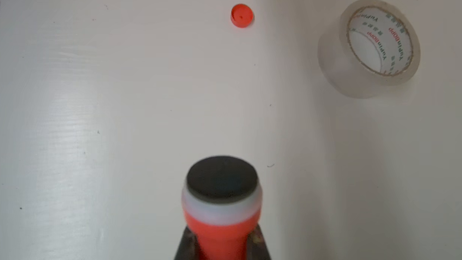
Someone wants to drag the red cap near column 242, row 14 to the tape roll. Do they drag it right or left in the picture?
Right
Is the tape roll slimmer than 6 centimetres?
No
